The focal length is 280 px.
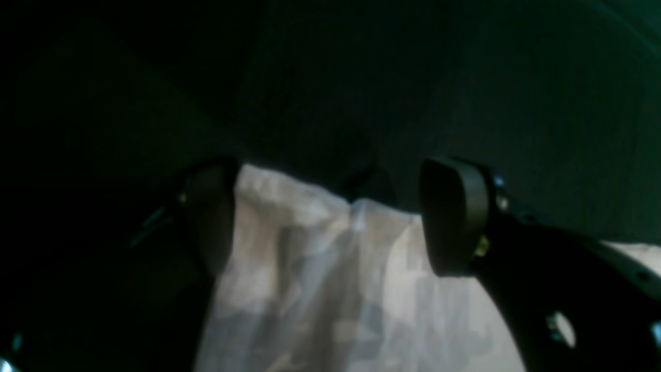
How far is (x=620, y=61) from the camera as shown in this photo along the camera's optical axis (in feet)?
0.622

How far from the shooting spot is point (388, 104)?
0.473 feet

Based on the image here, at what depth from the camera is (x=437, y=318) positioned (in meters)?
0.146

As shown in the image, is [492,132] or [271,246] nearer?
[271,246]

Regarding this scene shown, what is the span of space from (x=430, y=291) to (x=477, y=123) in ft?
0.313

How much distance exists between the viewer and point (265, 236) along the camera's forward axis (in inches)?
4.44

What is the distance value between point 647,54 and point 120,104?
333 mm

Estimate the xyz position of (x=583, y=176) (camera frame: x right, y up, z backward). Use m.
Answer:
(0.157, 0.008, -0.176)

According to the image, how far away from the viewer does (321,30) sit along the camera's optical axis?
13.6 cm

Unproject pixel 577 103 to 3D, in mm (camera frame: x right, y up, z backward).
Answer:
(153, 54, -176)

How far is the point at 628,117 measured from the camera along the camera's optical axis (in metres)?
0.188

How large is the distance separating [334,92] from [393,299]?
0.340ft

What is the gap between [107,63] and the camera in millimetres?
115

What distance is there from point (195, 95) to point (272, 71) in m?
0.036

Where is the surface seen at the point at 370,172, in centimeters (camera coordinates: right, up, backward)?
(1.7, 0.8, -14.2)

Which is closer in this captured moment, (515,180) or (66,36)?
(66,36)

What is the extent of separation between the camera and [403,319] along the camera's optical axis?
0.138 meters

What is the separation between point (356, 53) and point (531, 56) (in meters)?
0.113

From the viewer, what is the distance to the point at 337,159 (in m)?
0.138
